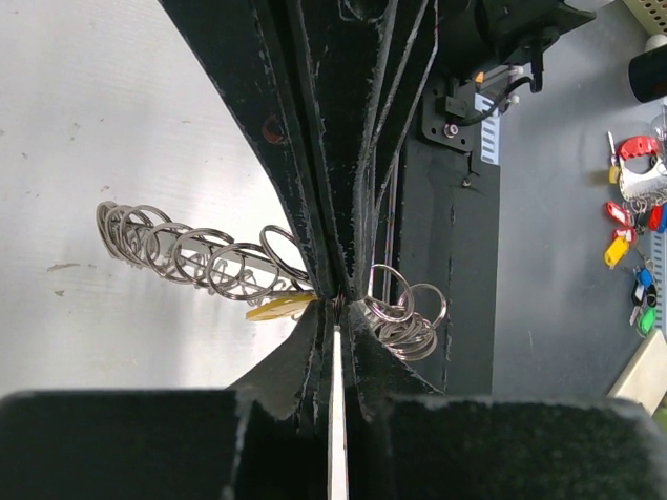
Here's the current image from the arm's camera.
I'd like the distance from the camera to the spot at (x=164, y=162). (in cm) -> Around 31.8 centimetres
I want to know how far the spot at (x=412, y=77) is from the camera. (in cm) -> Around 11.9 centimetres
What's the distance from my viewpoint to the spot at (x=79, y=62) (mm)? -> Around 296 millimetres
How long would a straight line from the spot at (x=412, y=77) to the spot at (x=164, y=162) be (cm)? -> Around 24.2 centimetres
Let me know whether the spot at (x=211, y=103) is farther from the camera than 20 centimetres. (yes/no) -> Yes
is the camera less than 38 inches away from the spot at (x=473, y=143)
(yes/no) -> Yes
